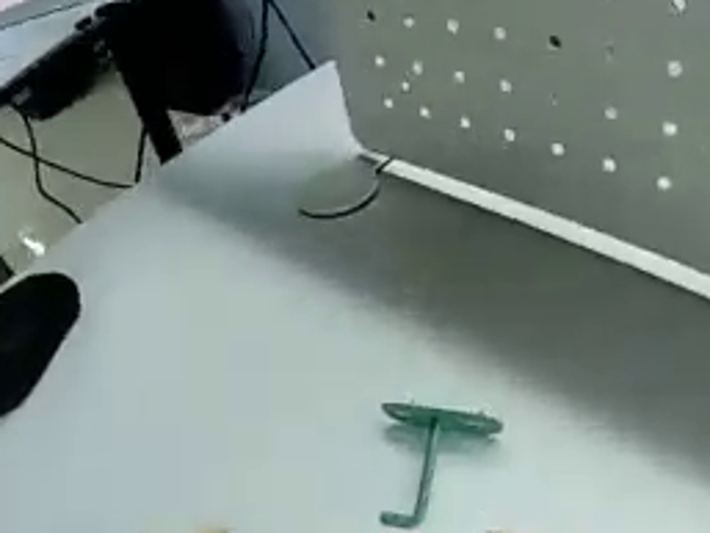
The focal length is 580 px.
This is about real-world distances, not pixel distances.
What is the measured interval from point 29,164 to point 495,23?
9.437 ft

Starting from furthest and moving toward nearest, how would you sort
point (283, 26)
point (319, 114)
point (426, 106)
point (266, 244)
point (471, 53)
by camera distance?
point (283, 26) > point (319, 114) > point (266, 244) > point (426, 106) > point (471, 53)

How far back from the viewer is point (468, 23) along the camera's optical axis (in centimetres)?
23.9

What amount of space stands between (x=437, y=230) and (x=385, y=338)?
2.94 inches

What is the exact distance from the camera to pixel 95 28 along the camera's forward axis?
0.44 meters

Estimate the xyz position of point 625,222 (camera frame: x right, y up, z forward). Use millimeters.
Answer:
(122, 20, 244)

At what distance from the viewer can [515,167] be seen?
0.27 meters

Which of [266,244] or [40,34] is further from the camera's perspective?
[40,34]

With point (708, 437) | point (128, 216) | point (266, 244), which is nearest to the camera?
point (708, 437)

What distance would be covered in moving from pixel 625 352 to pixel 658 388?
22 millimetres

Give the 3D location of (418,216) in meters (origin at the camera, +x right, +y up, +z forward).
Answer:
(0.034, 0.027, 0.313)

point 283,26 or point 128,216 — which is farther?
point 283,26

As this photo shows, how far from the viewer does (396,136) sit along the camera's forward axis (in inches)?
12.82

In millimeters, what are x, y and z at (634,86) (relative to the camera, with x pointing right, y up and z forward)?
(108, 69, 200)

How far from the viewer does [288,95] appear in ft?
1.55

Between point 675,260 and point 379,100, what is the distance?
17.7cm

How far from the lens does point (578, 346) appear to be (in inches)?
8.93

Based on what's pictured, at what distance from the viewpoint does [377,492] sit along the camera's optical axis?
19.9 cm

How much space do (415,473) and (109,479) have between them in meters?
0.13

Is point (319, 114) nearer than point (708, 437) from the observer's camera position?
No

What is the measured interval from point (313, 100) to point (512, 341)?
0.29 meters

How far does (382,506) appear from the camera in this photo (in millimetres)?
195

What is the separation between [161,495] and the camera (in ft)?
0.70
